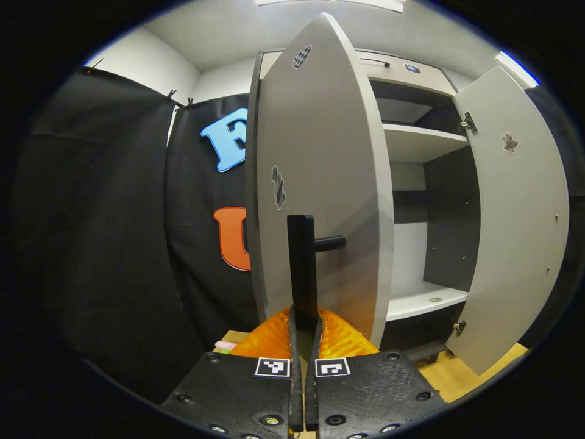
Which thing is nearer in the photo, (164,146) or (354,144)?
(354,144)

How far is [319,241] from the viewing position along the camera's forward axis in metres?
0.13

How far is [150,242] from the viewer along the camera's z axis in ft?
2.02

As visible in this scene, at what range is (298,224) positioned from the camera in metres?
0.11

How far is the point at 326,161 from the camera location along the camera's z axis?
0.15 m

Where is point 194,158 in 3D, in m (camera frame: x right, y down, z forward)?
(-0.432, -0.301, 0.738)

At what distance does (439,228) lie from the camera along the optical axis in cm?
42.1

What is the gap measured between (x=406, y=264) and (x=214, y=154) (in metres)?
0.84

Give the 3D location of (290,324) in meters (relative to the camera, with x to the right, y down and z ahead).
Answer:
(-0.002, 0.073, 0.105)

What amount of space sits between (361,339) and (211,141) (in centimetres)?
88.2

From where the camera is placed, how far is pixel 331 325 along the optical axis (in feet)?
0.34

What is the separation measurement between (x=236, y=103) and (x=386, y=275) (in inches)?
37.53

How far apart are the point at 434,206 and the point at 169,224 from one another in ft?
3.23

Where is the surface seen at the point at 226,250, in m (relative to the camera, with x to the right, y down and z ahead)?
(-0.259, 0.136, 0.728)

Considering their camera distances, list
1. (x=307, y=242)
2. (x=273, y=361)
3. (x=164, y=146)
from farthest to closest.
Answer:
(x=164, y=146) > (x=307, y=242) > (x=273, y=361)

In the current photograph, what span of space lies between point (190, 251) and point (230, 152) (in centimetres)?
48.9

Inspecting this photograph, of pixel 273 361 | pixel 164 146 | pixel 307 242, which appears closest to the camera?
pixel 273 361

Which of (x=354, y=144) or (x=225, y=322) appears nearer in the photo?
(x=354, y=144)

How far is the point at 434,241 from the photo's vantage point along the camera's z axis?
44.1 centimetres

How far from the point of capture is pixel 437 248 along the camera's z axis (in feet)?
1.41

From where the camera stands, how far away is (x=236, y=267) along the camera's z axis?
0.72 meters

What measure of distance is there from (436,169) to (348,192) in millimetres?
468

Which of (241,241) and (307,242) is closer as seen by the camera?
(307,242)
